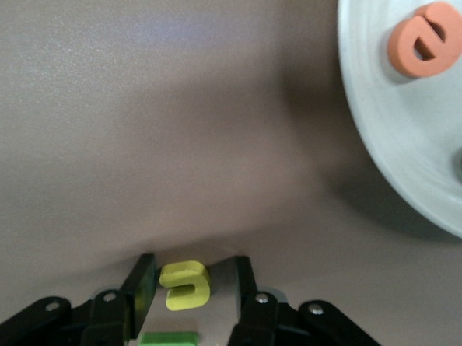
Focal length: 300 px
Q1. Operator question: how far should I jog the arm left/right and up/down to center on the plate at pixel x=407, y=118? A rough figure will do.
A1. right by 94 millimeters, then up by 83 millimeters

